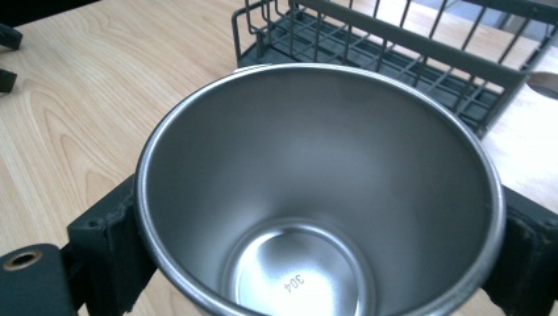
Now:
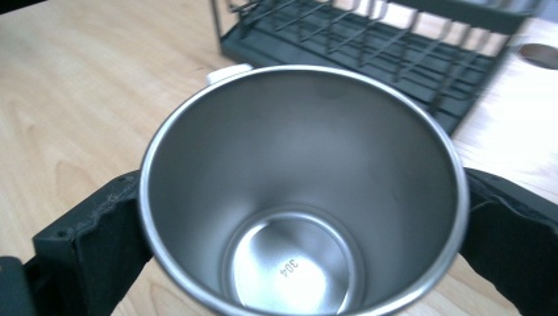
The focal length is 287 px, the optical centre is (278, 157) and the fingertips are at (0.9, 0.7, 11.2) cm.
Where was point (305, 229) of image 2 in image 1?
[315, 244]
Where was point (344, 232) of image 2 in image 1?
[355, 250]
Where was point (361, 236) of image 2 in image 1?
[373, 255]
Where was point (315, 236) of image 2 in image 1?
[324, 251]
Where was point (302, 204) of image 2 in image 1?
[313, 217]
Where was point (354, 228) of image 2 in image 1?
[367, 247]
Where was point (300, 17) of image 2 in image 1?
[317, 41]
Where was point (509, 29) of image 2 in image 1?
[510, 83]
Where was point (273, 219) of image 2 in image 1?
[282, 229]
